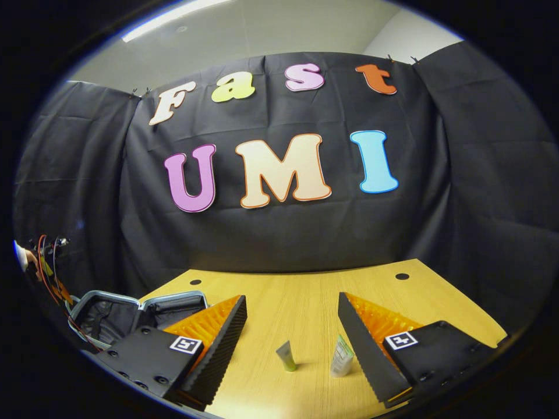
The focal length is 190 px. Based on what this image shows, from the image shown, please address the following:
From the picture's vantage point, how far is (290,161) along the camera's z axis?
775 mm

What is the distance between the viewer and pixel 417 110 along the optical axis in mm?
663

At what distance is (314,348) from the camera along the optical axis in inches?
13.07

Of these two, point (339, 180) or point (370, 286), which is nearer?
point (370, 286)

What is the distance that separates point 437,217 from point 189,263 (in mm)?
1302

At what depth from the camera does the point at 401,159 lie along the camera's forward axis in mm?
695

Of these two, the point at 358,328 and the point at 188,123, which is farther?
the point at 188,123

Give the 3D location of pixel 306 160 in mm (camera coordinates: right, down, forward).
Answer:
(113, -239, 765)

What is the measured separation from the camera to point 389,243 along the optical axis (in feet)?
2.364

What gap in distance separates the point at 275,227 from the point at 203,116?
2.508 feet

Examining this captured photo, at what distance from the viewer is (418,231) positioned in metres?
0.702

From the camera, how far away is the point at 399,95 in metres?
0.677

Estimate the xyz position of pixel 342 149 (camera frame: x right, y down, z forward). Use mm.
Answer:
(270, -303, 747)

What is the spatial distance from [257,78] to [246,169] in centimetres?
63.0

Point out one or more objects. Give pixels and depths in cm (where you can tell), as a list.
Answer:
- open suitcase [116, 315]
- white tube [341, 355]
- small green tube [286, 355]: 24.5 cm

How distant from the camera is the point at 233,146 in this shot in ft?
2.656

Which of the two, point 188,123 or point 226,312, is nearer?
point 226,312

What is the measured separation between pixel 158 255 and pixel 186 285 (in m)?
0.340
